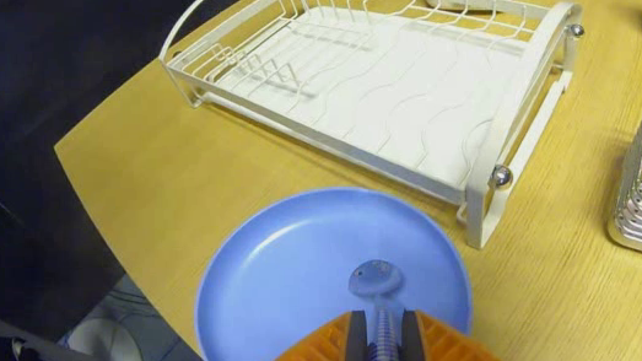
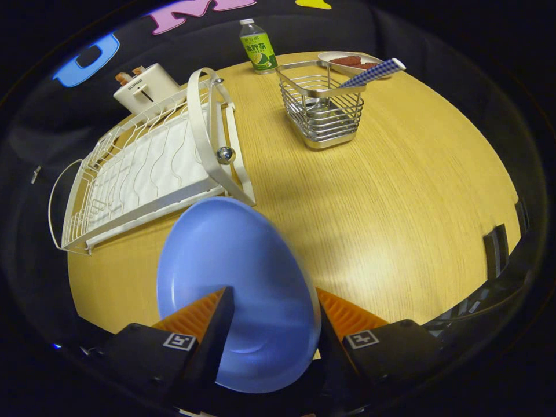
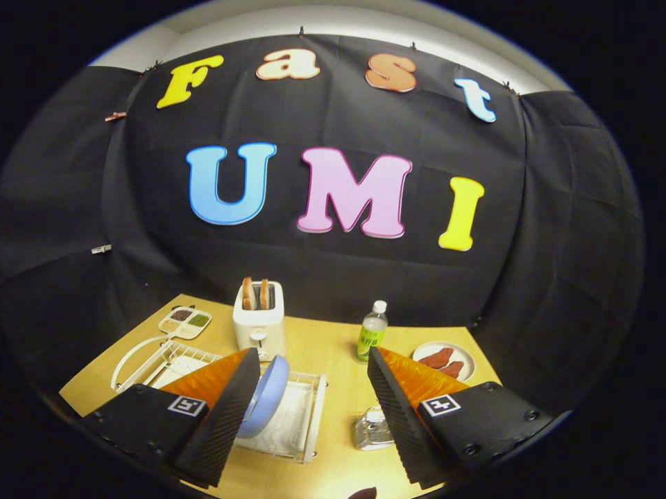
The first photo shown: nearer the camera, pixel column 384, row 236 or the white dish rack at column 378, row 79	pixel column 384, row 236
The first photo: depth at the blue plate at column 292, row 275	29.5 centimetres
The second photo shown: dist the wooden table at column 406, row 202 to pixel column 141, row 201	36.3 centimetres
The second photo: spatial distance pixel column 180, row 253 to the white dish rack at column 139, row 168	23.1 centimetres
